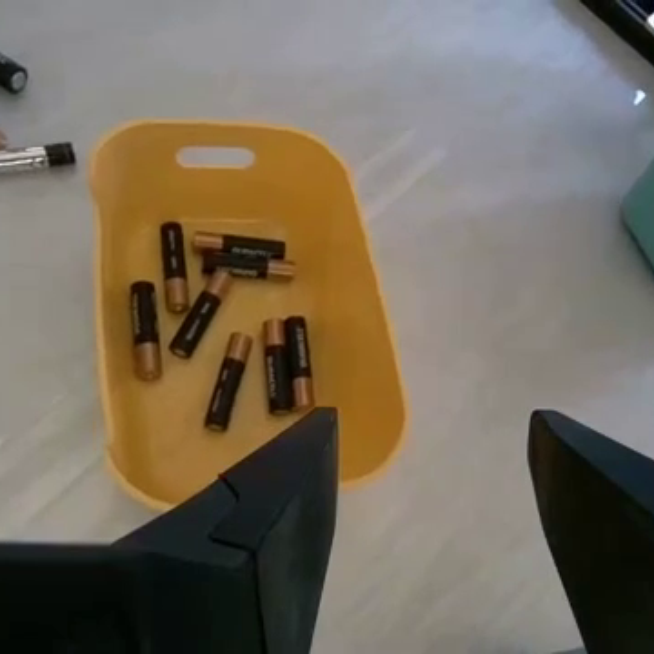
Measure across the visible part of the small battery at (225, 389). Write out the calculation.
Physical size ≈ 4.3 cm
Opposite edges: (214, 429), (241, 334)
Size in pixels = √((241 - 214)² + (429 - 334)²) = 99 px
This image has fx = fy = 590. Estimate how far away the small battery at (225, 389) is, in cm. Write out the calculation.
Distance = focal length × physical size / size in pixels = 590 × 4.3 / 99 = 25.6 cm
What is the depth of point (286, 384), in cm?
25.9
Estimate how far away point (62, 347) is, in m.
0.243
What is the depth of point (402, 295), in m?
0.308
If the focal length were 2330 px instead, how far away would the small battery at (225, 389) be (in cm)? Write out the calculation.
Distance = focal length × physical size / size in pixels = 2330 × 4.3 / 99 = 101.2 cm
